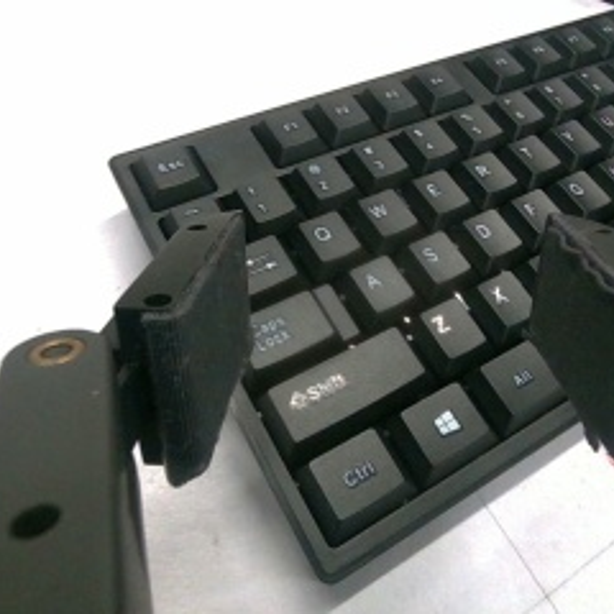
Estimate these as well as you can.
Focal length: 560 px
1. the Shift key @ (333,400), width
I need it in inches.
0.7 in
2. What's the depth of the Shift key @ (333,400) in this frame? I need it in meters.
0.127 m
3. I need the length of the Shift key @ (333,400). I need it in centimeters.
3.8 cm
